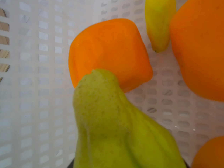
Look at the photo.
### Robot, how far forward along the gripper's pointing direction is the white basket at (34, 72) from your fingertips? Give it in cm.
3.9 cm.

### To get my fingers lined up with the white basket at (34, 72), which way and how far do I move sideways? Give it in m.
Left by 0.082 m.

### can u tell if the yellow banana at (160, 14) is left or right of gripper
Right.

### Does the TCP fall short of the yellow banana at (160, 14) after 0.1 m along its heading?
Nope.

